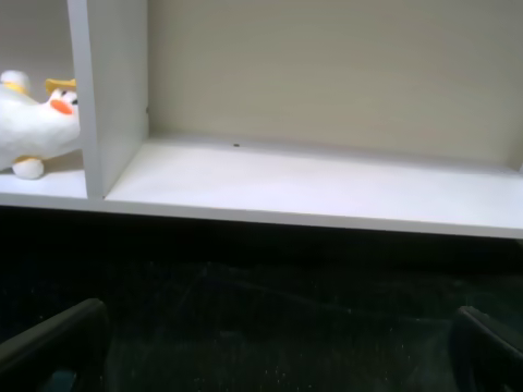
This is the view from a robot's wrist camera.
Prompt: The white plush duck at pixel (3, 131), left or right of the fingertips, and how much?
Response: Just about 0.231 m left.

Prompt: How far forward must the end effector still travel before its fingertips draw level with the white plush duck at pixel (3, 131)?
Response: About 0.205 m along the axis.

